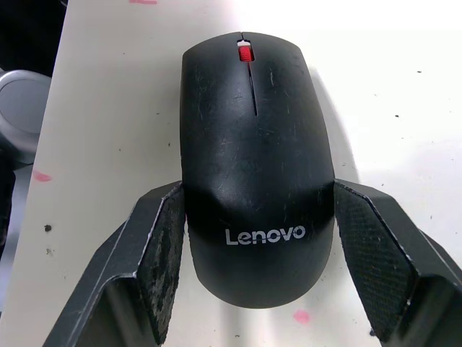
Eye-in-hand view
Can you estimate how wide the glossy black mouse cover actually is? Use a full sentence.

The width of the glossy black mouse cover is 2.1 inches.

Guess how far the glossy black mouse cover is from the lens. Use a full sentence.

The distance from the camera to the glossy black mouse cover is 3.5 inches.

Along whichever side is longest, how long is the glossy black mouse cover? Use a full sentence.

The object referred to as the glossy black mouse cover is roughly 4.0 inches long.

